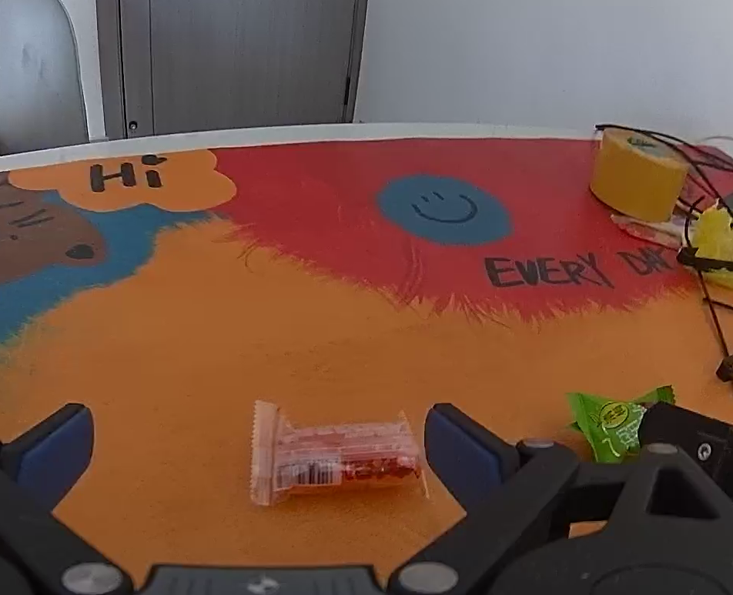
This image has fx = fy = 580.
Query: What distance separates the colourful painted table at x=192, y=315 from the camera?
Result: I'd say 0.272 m.
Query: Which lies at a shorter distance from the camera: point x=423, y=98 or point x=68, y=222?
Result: Point x=68, y=222, I think.
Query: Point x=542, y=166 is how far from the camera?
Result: Somewhere near 0.478 m.
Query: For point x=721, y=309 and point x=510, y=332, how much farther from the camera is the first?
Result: By about 0.053 m.
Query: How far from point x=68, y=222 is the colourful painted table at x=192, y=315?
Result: Approximately 0.119 m.
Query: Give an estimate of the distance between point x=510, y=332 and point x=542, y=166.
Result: I get 0.234 m.
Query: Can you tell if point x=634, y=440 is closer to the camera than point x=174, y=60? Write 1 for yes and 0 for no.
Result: 1
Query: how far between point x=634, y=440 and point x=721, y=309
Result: About 0.202 m.
